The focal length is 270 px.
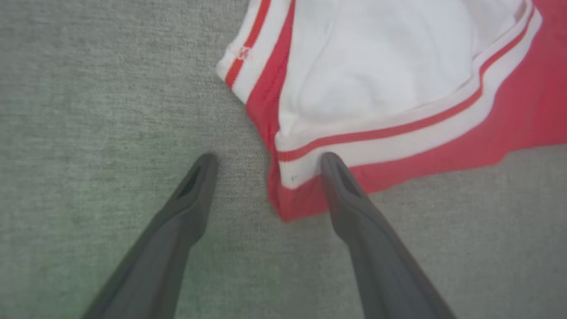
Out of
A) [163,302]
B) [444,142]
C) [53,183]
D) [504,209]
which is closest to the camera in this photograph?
[163,302]

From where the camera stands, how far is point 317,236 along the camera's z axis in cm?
10.9

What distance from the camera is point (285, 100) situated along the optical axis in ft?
0.323

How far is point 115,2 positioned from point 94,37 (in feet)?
0.051

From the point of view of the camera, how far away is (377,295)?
6.2 centimetres

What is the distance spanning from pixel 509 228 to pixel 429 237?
53 millimetres

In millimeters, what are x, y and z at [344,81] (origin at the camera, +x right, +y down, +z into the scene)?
(23, -30, 99)

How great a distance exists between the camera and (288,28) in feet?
0.330

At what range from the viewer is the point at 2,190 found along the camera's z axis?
0.268ft

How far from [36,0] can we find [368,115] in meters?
0.128

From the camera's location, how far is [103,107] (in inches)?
3.51

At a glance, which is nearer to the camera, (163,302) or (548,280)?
(163,302)

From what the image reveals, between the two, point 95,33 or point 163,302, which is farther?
point 95,33

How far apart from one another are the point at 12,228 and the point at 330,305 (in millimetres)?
118

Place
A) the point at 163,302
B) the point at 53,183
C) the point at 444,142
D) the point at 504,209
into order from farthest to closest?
the point at 504,209 > the point at 444,142 > the point at 53,183 > the point at 163,302

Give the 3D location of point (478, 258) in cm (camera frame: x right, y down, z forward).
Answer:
(9.6, 4.9, 13.2)

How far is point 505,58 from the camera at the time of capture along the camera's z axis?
4.72 inches

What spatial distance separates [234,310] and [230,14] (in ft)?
0.376

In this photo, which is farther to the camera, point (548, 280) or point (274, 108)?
point (548, 280)

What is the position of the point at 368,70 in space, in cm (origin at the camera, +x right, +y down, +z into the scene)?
(3.3, -3.5, 10.1)

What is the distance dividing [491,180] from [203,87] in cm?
14.5

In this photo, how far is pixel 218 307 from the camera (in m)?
0.101

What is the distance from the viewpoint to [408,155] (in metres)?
0.109
